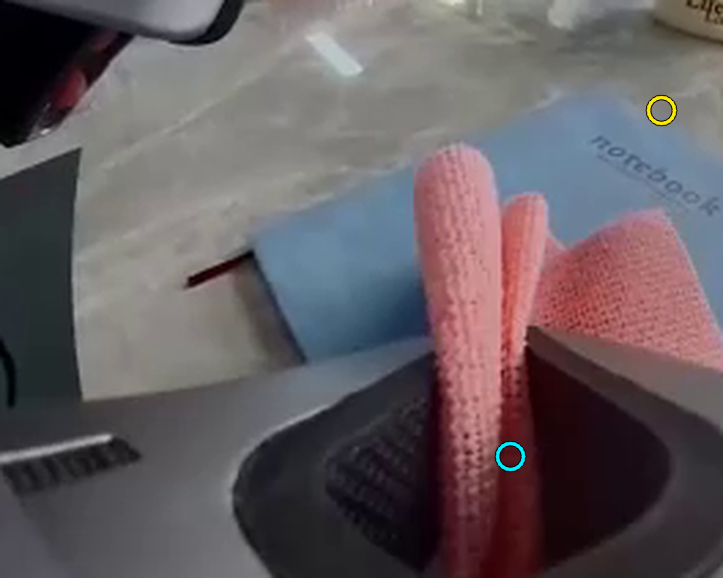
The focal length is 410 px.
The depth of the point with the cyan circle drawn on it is 9.7cm.
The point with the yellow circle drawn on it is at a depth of 19.3cm.
